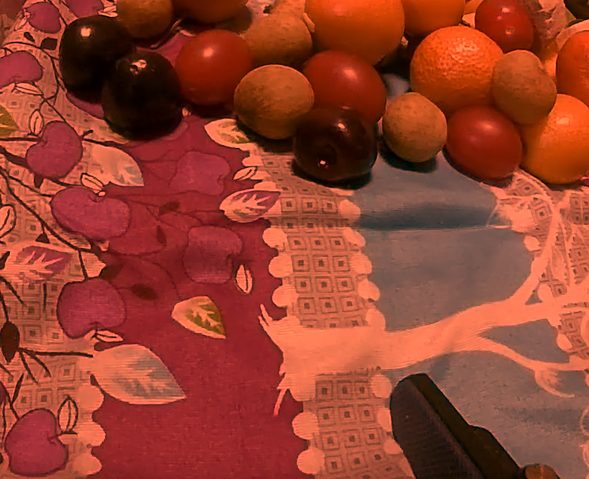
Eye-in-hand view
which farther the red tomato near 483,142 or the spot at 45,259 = red tomato near 483,142
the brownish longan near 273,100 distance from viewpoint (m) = 0.142
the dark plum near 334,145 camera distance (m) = 0.136
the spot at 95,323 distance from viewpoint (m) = 0.103
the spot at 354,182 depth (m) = 0.147
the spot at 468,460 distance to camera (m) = 0.075
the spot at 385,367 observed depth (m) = 0.112
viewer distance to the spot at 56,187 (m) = 0.121
